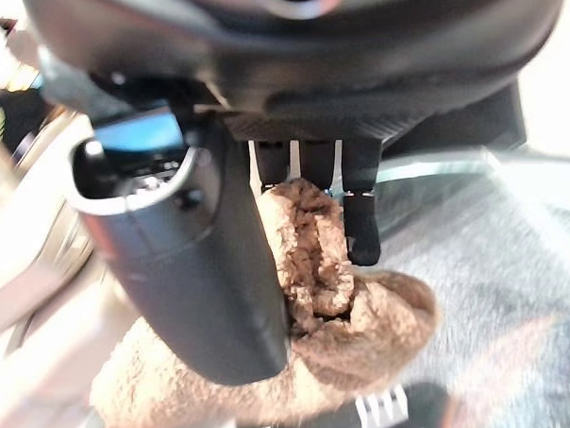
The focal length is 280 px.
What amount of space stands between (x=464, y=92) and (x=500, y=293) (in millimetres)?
123

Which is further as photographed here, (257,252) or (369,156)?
(369,156)

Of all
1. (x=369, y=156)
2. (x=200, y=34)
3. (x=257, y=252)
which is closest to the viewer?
(x=200, y=34)

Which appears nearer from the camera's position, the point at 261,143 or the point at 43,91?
the point at 43,91

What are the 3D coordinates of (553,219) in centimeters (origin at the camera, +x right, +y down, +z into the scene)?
(13.1, 0.3, 13.5)

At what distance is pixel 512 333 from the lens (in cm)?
12.1

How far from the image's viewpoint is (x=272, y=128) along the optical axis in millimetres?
81

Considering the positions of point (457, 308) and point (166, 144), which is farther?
point (457, 308)

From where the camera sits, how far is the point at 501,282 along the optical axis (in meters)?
0.137

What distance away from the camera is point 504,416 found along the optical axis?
115 millimetres

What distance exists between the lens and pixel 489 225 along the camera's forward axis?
146mm

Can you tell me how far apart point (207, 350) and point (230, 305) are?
0.053ft

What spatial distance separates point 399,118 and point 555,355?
11.9cm

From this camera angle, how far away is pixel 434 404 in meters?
0.131

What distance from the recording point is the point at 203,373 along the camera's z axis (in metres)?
0.078

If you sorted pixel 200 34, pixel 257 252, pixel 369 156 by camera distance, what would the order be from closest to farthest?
pixel 200 34
pixel 257 252
pixel 369 156

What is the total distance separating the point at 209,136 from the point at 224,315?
3.9 cm

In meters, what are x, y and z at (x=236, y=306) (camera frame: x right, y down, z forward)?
(-0.011, 0.021, 0.065)

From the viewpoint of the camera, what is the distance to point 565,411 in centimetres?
10.5

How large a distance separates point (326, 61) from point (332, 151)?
0.082m

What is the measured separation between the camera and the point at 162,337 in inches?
2.74

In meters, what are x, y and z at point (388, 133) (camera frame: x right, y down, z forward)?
(0.031, -0.024, 0.084)

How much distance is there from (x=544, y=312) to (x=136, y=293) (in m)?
0.158
